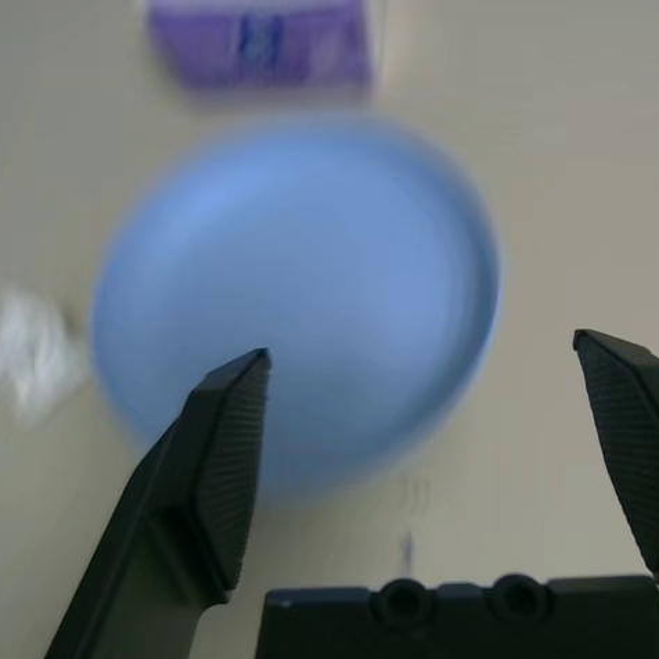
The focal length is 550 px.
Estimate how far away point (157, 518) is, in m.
0.079
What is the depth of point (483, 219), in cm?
26.8
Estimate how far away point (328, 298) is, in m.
0.280
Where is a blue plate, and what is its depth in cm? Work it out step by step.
Position in the image: (328, 242)
Opposite edges: (126, 420), (472, 189)
Size in pixels = √((472 - 126)² + (420 - 189)²) = 416 px
Physical size ≈ 19.7 cm
Depth = focal length × physical size / size in pixels = 550 × 19.7 / 416 = 26.0 cm
